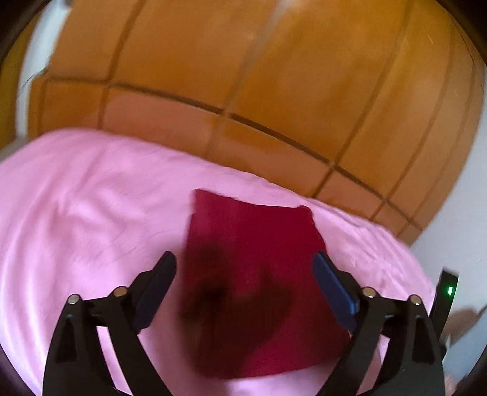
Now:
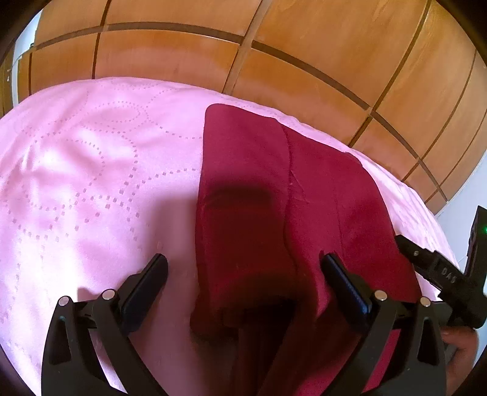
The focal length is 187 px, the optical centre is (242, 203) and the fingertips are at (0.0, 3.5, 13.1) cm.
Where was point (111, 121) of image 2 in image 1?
[124, 185]
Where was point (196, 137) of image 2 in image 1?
[184, 204]
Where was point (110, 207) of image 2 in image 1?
[131, 252]
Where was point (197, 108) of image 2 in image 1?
[185, 179]
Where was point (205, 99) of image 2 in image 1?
[191, 169]
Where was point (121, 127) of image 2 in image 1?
[132, 191]
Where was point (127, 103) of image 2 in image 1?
[134, 169]
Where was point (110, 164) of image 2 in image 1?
[129, 221]
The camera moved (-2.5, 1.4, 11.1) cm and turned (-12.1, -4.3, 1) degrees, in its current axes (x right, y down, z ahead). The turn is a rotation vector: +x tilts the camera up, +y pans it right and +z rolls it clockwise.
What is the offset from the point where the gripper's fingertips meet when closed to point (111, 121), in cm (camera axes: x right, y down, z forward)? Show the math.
Match in image 1: (124, 185)
Lens distortion: too large to triangulate
Estimated depth ~ 17.6 cm
Right of the camera ~ -16.5 cm
Down from the camera ~ -10.3 cm
From the fingertips = (right, down, depth) - fingertips = (-16.5, -10.3, 17.6) - (0.0, 3.5, 13.1) = (-16.5, -13.8, 4.5) cm
Between the fingers? no
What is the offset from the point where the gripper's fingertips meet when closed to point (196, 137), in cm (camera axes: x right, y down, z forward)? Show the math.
Match in image 1: (184, 204)
Lens distortion: too large to triangulate
Estimated depth ~ 20.9 cm
Right of the camera ~ -5.5 cm
Down from the camera ~ -7.9 cm
From the fingertips = (right, down, depth) - fingertips = (-5.5, -7.9, 20.9) - (0.0, 3.5, 13.1) = (-5.5, -11.4, 7.8) cm
Between the fingers? no
